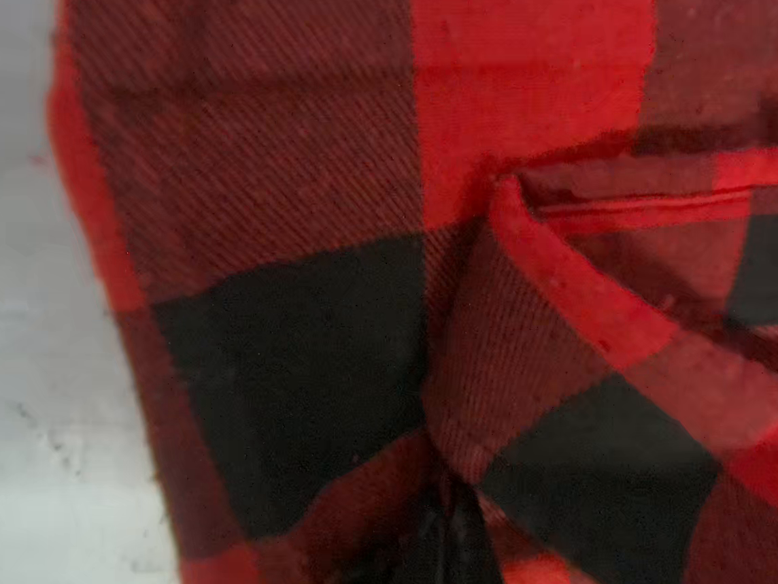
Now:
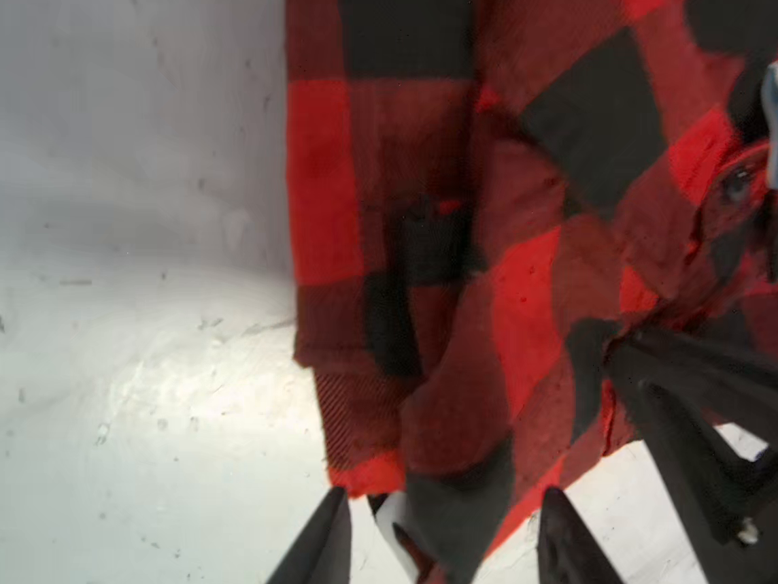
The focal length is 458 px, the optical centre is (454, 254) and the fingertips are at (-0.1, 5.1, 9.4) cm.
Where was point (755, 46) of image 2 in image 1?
out of view
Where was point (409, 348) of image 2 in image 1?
out of view
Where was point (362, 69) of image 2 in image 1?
[264, 526]
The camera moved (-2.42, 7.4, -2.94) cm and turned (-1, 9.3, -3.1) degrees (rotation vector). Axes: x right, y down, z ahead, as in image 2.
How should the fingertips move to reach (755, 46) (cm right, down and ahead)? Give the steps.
Same point in image 1: out of view, so can't triangulate
Estimated depth ~ 13.5 cm
Right of the camera ~ 8.9 cm
Down from the camera ~ -5.7 cm
From the fingertips = (right, down, depth) - fingertips = (8.9, -5.7, 13.5) - (-0.1, 5.1, 9.4) = (9.0, -10.8, 4.1) cm
Would closing now pinch that exact spot? no
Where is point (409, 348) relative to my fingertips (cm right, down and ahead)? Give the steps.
Same point in image 1: out of view, so can't triangulate
Estimated depth ~ 10.9 cm
Right of the camera = (x - centre x) * depth / focal length = (409 - 454) * 10.9 / 458 = -1.1 cm
Down from the camera = (y - centre y) * depth / focal length = (348 - 254) * 10.9 / 458 = 2.2 cm
From the fingertips = (right, down, depth) - fingertips = (-1.1, 2.2, 10.9) - (-0.1, 5.1, 9.4) = (-1.0, -2.9, 1.5) cm
Would closing now pinch that exact spot? no
